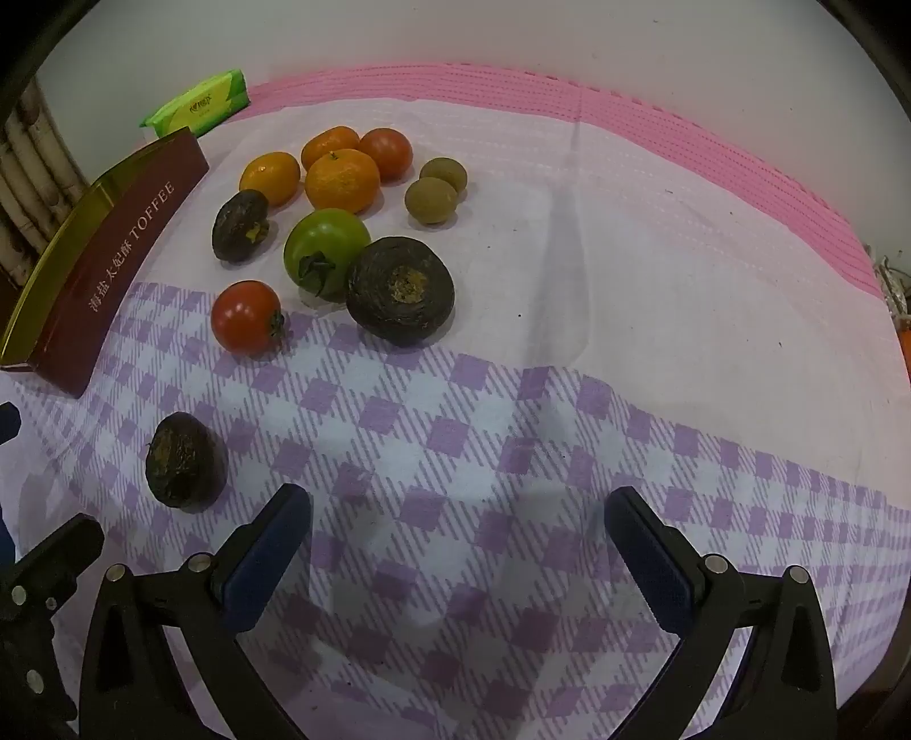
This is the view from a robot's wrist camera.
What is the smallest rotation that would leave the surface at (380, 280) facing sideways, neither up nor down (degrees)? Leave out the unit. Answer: 66
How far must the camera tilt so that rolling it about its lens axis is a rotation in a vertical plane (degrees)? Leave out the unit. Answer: 64
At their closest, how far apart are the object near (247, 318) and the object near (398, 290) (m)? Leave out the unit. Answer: 0.030
